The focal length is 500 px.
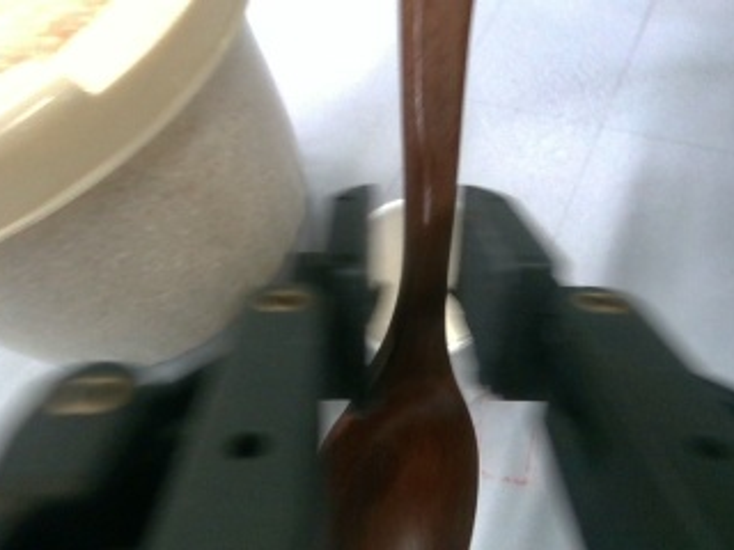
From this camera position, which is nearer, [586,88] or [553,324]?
[553,324]

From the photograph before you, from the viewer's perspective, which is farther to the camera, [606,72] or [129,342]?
[606,72]

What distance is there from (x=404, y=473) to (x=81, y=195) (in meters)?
0.115

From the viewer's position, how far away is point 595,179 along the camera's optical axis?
0.820 feet

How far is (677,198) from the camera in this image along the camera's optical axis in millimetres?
234

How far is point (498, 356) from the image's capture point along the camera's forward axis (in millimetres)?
89

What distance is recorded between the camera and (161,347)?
0.713 feet

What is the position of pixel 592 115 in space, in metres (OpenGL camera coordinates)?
(0.125, 0.088, -0.271)

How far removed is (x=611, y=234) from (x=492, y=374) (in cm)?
17.2

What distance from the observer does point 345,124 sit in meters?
0.309

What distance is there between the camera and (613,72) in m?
0.283

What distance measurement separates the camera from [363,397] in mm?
100

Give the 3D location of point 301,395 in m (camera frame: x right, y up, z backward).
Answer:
(-0.008, -0.015, -0.063)

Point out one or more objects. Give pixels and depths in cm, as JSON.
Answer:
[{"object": "brown spoon", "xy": [416, 379], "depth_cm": 10.8}]

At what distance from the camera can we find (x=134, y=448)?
2.47 inches

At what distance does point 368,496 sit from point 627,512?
0.062 metres

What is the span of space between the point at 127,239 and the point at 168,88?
0.053 metres
